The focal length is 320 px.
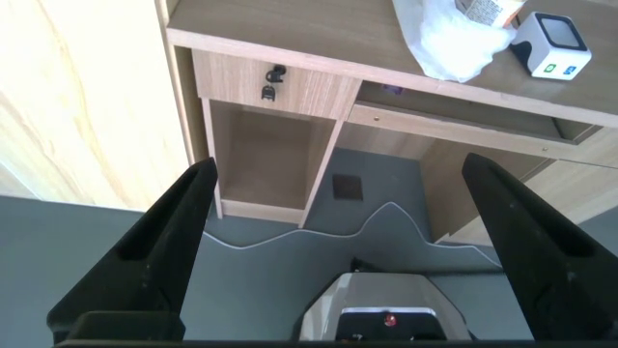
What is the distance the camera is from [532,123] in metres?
0.687

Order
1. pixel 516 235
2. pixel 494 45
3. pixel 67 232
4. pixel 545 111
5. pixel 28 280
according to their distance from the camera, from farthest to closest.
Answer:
pixel 67 232, pixel 28 280, pixel 545 111, pixel 494 45, pixel 516 235

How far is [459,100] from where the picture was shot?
67.3 cm

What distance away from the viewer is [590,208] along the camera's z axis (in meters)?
0.890

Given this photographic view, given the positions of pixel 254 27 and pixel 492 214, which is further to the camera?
pixel 254 27

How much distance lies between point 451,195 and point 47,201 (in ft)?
4.332

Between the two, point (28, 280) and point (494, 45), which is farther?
point (28, 280)

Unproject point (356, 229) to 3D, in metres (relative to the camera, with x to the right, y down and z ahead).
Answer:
(0.180, 0.169, 1.143)

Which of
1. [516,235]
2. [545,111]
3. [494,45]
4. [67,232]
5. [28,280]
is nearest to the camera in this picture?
[516,235]

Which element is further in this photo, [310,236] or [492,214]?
[310,236]

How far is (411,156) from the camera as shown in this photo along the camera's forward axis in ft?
4.446

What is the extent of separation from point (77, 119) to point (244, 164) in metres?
0.491

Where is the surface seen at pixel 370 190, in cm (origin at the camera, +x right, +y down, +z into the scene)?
(24.8, 3.2, 123.7)

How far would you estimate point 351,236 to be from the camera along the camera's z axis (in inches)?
44.34

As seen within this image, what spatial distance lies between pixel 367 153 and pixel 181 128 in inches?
33.79

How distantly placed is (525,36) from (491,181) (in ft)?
2.200

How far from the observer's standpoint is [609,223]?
4.792ft

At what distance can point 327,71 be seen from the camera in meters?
0.529

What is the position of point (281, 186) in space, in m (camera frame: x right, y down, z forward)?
(-0.083, 0.011, 1.037)

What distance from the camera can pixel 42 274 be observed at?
0.883 meters

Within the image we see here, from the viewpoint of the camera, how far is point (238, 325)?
913 millimetres

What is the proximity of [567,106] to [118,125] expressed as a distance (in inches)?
34.38

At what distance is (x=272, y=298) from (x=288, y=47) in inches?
29.09
